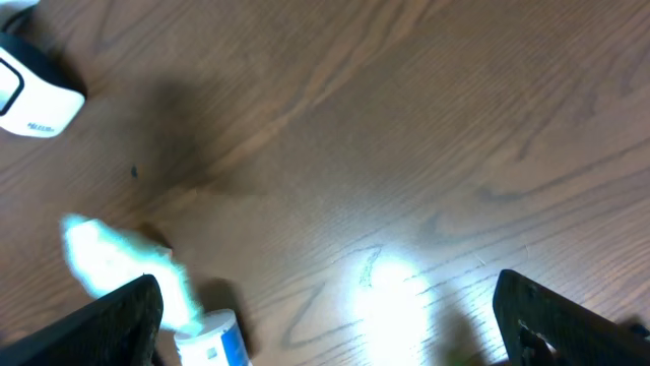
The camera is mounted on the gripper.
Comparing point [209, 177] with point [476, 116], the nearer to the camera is point [476, 116].
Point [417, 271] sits 381 mm from the camera.
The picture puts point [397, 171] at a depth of 371 mm.
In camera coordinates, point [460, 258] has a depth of 369 mm.
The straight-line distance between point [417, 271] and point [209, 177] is 281 mm.
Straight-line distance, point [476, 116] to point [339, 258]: 222 mm.
